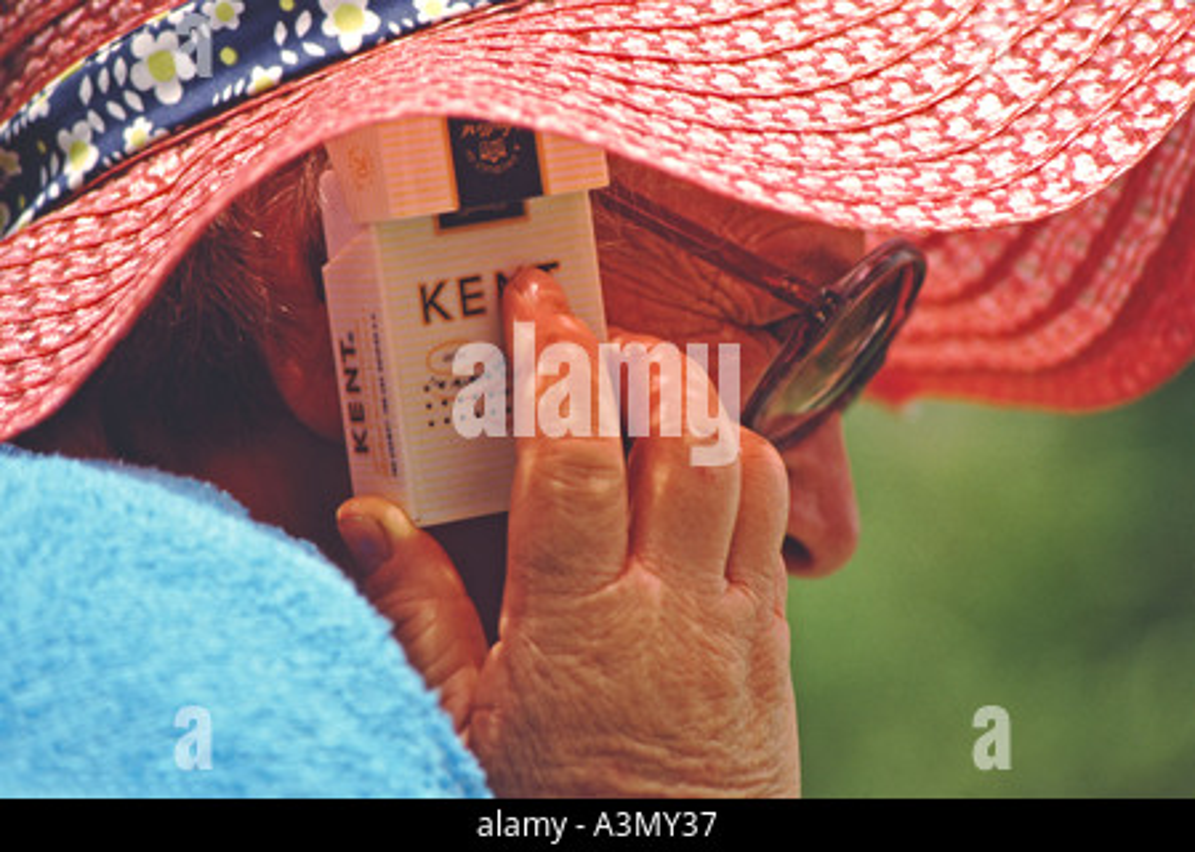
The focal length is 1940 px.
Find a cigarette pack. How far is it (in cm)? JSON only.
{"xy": [445, 294], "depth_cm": 38.5}
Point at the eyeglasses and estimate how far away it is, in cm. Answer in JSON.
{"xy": [823, 312], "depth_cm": 47.0}
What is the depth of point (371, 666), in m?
0.35
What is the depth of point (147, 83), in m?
0.39
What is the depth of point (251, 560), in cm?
35.8
